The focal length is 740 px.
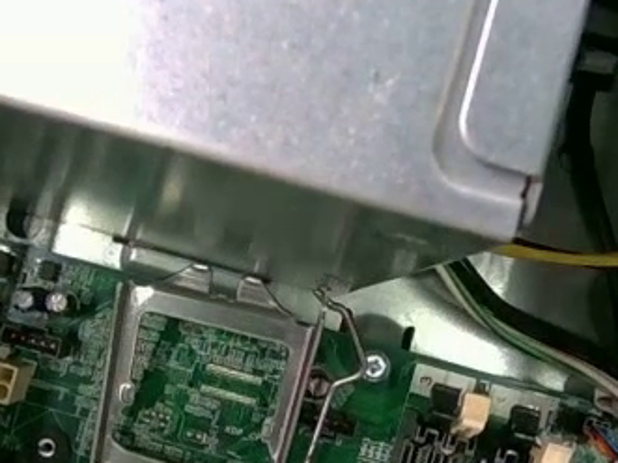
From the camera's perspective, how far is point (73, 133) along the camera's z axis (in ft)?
0.194

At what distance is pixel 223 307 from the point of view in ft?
0.585

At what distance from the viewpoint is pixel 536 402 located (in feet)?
0.636

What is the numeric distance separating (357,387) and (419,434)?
0.070ft

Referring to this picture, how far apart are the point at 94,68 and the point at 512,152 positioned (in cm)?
3.1

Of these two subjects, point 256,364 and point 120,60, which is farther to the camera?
point 256,364

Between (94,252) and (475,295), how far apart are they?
0.100 metres

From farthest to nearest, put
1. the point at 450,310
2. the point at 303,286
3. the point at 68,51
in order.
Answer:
the point at 450,310 > the point at 303,286 > the point at 68,51

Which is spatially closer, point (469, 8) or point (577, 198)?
point (469, 8)

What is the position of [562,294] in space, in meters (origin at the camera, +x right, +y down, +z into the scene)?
(0.070, 0.018, 0.208)

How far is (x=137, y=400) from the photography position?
7.40 inches

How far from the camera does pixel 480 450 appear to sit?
0.612ft

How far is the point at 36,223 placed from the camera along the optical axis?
0.197 m

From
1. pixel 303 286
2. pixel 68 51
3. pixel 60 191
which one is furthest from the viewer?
pixel 303 286

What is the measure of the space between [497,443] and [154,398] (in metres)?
0.089

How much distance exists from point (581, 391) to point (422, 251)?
0.146 m

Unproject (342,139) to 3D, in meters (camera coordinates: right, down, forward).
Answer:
(0.002, -0.007, 0.054)

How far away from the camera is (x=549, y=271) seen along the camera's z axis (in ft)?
0.683

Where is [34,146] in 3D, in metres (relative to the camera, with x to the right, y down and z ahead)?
(-0.027, -0.008, 0.073)

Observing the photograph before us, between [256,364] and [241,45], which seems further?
[256,364]

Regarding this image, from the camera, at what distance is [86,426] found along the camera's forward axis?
0.612ft

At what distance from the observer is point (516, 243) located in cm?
16.5

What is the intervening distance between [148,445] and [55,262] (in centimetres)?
5.4
